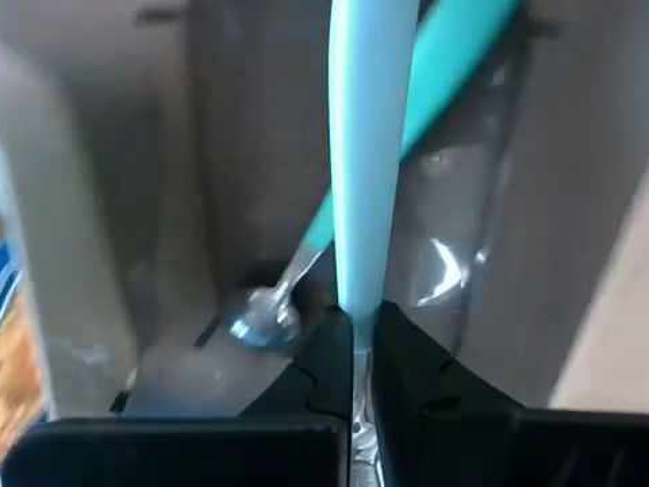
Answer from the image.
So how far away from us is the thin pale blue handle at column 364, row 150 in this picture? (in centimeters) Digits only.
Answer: 8.4
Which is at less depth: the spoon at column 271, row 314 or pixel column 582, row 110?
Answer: pixel column 582, row 110
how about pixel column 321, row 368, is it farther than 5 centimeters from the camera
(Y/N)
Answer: Y.
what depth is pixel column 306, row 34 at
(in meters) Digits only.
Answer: 0.153
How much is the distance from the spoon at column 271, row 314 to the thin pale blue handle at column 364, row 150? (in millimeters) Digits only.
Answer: 140
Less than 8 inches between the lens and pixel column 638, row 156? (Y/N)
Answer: Y.
